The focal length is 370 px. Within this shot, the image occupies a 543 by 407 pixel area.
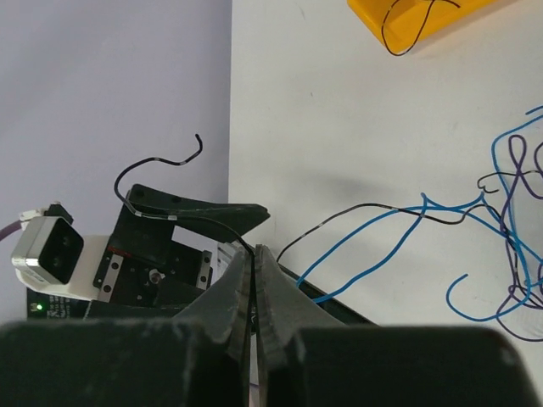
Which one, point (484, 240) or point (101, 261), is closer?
point (101, 261)

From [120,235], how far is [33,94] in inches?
20.14

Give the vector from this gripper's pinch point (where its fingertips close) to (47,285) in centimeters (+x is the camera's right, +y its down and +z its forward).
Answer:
(-16.9, 4.5, 12.8)

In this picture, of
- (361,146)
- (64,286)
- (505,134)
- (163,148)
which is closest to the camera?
(64,286)

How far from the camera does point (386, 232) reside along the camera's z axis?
41.4 centimetres

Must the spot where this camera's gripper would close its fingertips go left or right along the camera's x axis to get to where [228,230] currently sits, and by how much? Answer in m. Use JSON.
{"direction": "left", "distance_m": 0.030}

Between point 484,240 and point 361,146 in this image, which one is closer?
point 484,240

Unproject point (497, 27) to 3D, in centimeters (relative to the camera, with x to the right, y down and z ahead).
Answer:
(18.1, -14.1, 29.9)

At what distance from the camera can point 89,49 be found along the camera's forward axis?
2.215ft

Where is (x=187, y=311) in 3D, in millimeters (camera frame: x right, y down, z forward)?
(-18, 24, 80)

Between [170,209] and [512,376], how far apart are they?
0.989 ft

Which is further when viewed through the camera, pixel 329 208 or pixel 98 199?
pixel 98 199

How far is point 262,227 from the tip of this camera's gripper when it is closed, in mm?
527

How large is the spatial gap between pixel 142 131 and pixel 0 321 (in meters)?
0.462

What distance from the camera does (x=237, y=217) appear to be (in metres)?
0.310

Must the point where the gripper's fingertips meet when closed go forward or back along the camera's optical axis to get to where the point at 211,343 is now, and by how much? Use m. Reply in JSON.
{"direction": "back", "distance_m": 0.110}

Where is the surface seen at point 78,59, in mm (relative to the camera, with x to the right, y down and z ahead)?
(-361, -269, 669)

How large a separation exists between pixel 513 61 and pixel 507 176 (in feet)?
0.294

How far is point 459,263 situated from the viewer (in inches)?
13.38

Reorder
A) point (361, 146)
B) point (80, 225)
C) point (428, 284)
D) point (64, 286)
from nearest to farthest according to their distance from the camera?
point (64, 286), point (428, 284), point (361, 146), point (80, 225)

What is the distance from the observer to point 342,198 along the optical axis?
475 mm

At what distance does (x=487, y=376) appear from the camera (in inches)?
1.18

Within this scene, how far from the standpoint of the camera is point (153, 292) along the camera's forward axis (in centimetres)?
30.8

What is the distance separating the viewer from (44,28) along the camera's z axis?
2.078 ft

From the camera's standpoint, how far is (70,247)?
0.279 m

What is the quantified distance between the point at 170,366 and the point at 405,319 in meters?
0.412

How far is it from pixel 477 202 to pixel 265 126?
1.301ft
